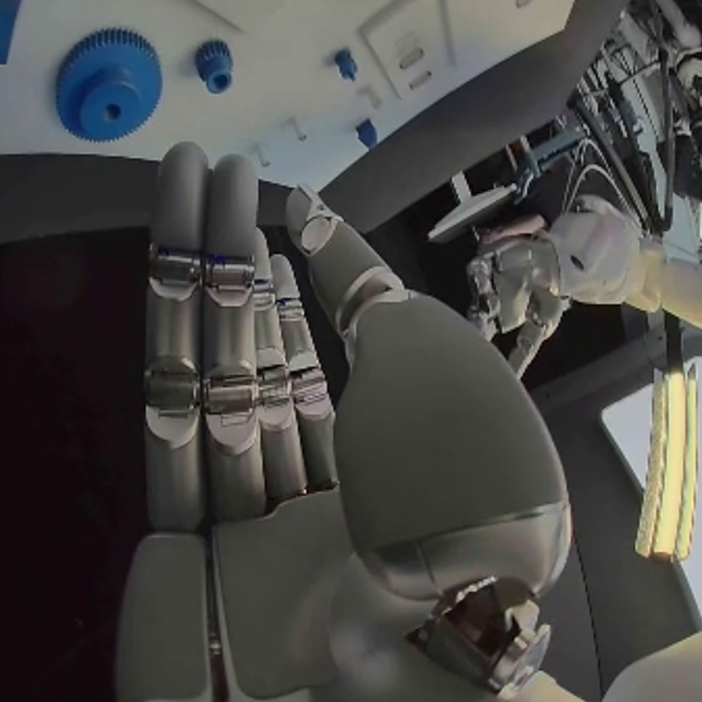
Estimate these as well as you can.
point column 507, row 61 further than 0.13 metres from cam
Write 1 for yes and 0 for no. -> 1
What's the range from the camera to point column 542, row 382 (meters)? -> About 2.526 metres
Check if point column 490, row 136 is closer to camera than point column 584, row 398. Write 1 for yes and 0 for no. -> 1
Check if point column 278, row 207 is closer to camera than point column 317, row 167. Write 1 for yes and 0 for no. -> 0
